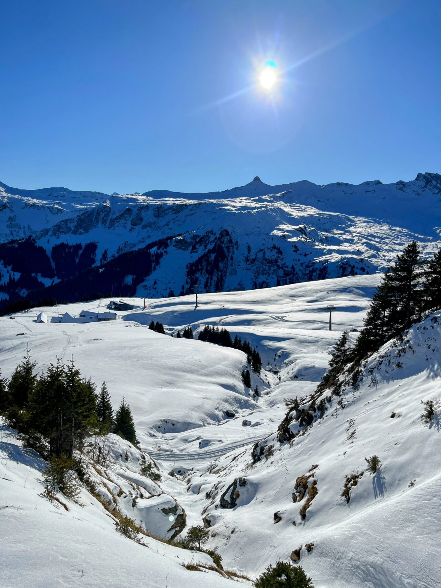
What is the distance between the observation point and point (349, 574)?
29.6 feet

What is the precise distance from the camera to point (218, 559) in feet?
45.3

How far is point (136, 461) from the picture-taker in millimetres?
28500

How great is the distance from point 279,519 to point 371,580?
684 cm

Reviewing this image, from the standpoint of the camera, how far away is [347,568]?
9.20 metres

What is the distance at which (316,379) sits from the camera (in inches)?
2798

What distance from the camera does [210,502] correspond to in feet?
76.1

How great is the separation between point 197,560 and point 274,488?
702 cm

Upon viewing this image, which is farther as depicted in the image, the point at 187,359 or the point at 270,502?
the point at 187,359

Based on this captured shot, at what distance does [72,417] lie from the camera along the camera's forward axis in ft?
58.0

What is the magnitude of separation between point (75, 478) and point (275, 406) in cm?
4816

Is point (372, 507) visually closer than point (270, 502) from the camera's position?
Yes

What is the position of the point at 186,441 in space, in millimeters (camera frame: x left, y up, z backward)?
(4335, -18882, -40406)

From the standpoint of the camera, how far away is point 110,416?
35.4 meters

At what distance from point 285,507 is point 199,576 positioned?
7.86m

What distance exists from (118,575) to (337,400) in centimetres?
1769

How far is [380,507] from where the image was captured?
1003 centimetres

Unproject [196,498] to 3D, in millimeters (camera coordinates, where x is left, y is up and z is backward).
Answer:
(1904, -16537, -25516)

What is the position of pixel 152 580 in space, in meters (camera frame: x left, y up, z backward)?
(1.49, -6.32, -6.98)

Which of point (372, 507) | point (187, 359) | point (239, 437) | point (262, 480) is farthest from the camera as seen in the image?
point (187, 359)

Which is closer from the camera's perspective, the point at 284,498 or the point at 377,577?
the point at 377,577

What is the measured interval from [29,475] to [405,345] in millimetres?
21681

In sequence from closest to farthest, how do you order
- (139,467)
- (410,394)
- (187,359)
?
(410,394) < (139,467) < (187,359)
